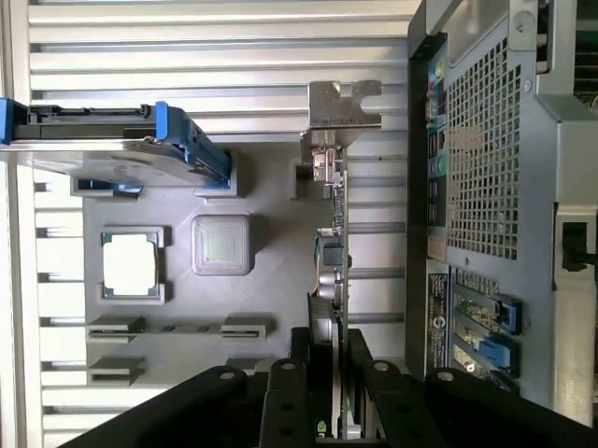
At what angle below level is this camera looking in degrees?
89
